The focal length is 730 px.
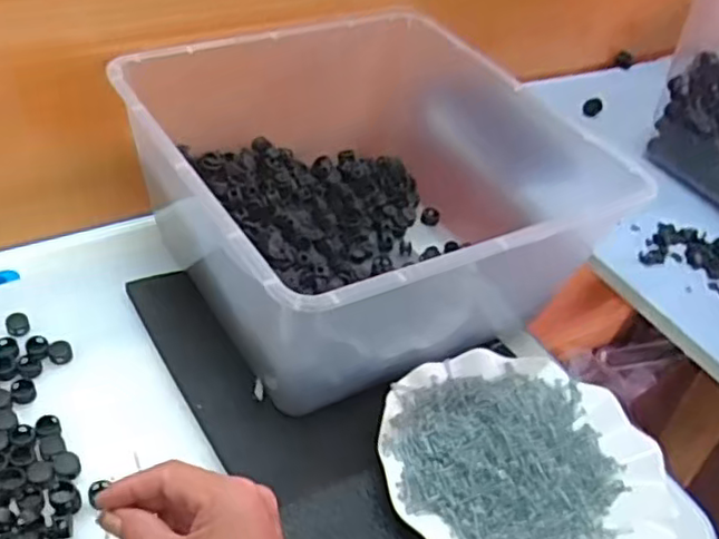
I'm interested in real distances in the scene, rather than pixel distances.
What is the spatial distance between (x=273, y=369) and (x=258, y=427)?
4.9 cm

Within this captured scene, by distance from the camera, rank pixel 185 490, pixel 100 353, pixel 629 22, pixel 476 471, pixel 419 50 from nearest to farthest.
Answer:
pixel 185 490, pixel 476 471, pixel 100 353, pixel 419 50, pixel 629 22

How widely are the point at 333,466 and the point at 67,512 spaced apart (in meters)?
0.17

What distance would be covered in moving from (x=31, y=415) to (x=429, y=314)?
0.29 metres

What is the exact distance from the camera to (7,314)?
0.53 metres

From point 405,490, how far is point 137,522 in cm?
16.5

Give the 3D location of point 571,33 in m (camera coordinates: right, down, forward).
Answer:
(0.251, -0.281, 0.940)

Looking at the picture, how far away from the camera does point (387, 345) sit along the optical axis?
0.52 m

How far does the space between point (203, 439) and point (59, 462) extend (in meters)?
0.10

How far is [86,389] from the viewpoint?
49.8 cm

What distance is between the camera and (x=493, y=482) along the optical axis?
0.46 metres

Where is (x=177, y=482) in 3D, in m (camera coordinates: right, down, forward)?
(-0.097, 0.114, 0.373)

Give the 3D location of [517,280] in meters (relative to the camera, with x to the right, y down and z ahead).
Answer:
(0.126, 0.010, 0.608)

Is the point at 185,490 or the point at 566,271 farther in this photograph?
the point at 566,271

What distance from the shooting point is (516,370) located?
540 millimetres

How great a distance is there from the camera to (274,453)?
0.47m

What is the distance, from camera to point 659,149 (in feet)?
2.40

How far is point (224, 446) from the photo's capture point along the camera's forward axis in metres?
0.48

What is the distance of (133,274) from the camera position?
57.7 centimetres

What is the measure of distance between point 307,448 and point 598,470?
7.56 inches

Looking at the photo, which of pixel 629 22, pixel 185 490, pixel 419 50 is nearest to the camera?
pixel 185 490

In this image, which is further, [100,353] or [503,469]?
[100,353]

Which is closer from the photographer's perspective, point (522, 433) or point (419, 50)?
point (522, 433)
